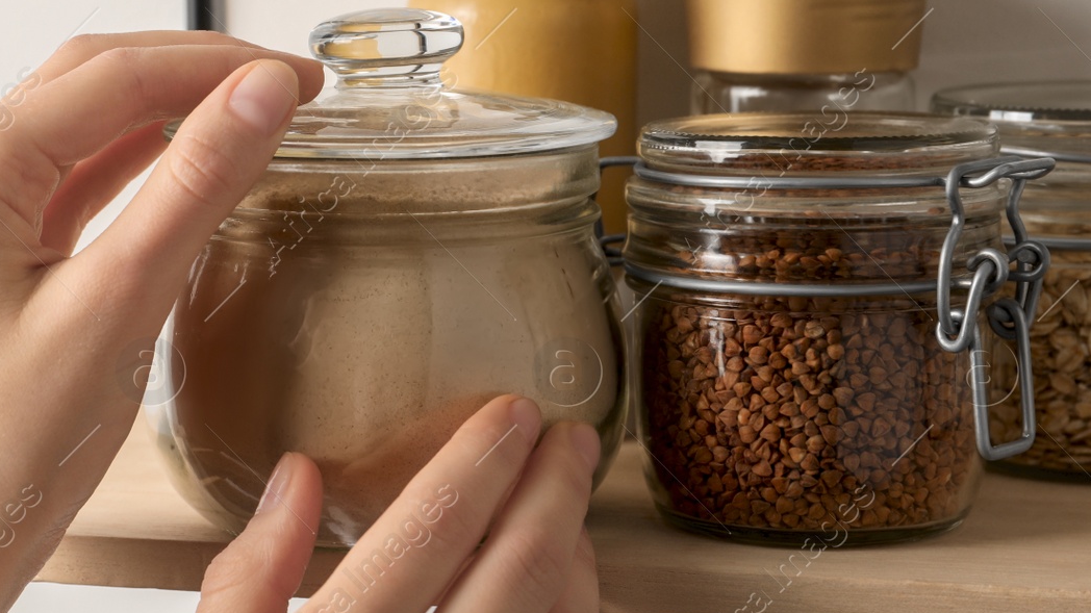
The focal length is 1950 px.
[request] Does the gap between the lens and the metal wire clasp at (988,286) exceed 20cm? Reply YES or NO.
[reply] YES
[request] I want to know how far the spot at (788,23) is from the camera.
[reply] 57.2cm
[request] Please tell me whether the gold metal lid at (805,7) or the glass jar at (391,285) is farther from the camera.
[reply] the gold metal lid
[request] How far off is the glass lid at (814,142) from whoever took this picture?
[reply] 48.4cm
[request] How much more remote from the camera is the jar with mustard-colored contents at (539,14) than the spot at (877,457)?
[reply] 12.3cm
